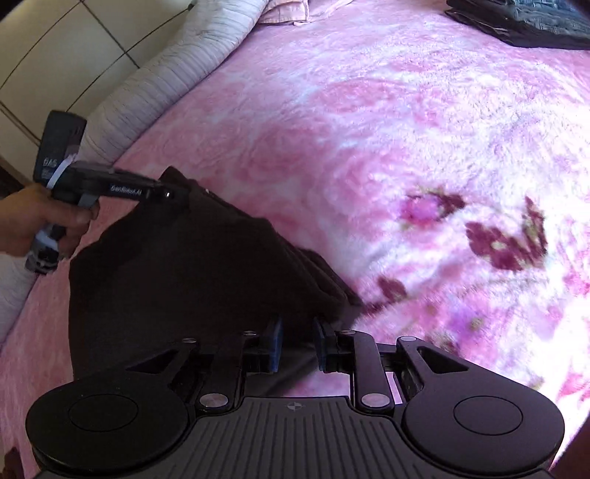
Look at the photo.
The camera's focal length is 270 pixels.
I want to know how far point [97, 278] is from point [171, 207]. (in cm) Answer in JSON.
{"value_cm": 12.8}
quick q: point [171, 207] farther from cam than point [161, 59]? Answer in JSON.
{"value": false}
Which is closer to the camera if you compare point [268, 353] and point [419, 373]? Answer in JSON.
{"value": "point [419, 373]"}
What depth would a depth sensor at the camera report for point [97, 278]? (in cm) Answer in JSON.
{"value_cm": 25.9}
